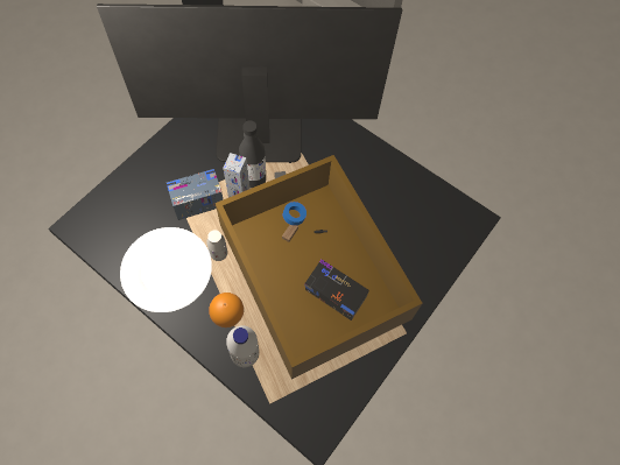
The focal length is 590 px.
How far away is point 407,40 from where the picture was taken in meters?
2.794

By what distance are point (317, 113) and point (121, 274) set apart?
1.976 feet

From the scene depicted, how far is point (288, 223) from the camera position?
1417mm

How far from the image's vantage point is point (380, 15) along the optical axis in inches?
45.50

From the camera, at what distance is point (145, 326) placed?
217.8cm

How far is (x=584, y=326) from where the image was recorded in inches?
88.18

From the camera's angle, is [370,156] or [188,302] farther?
[370,156]

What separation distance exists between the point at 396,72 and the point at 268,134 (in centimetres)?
141.0

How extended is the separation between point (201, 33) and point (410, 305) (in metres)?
0.711

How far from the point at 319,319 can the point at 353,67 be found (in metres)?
0.569

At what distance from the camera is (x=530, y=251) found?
2.359 meters

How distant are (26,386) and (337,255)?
132.8 centimetres

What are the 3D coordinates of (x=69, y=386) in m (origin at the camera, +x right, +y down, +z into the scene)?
(-0.832, 0.530, 2.083)

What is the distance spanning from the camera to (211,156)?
1.516m

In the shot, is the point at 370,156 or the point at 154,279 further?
the point at 370,156

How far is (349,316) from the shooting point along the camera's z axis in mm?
1318

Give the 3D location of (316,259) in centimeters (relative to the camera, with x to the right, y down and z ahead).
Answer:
(1.5, 6.3, 140.4)

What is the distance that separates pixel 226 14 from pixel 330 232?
1.842 feet

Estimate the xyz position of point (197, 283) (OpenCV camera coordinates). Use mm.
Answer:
(-256, 116, 1360)

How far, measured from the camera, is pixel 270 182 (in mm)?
1352
